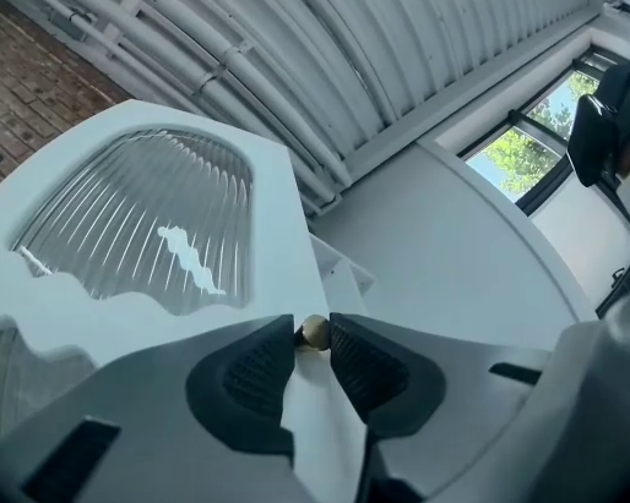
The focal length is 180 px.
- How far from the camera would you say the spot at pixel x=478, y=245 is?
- Approximately 82.3 centimeters.
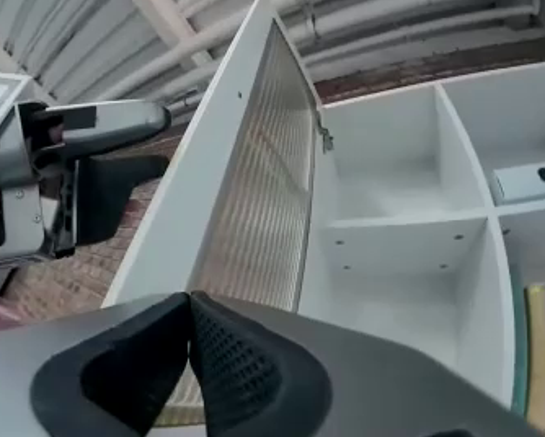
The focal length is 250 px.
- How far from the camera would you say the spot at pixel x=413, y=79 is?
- Approximately 107.3 centimeters.
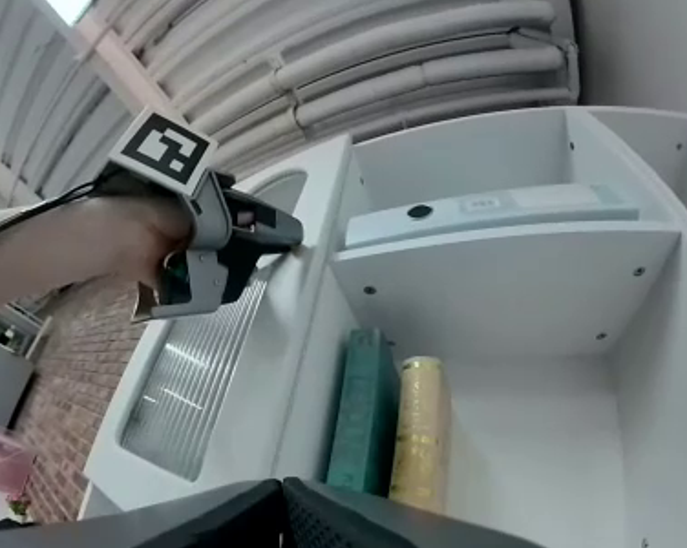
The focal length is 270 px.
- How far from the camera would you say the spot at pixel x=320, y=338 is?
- Approximately 29.8 centimeters.
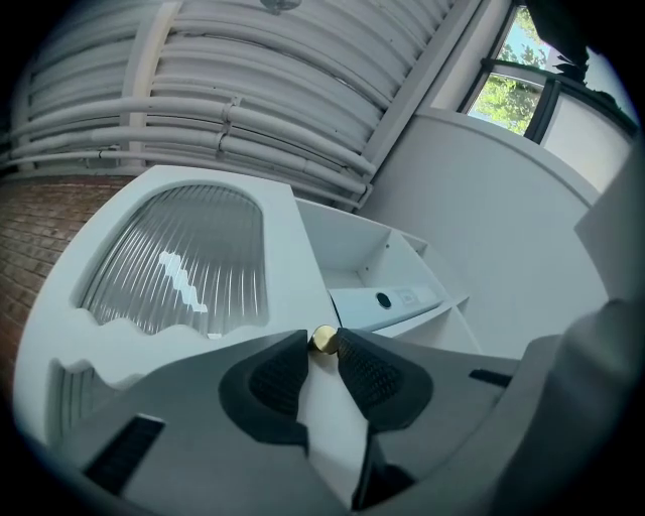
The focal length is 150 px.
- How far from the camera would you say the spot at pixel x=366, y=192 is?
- Approximately 125.4 centimeters.
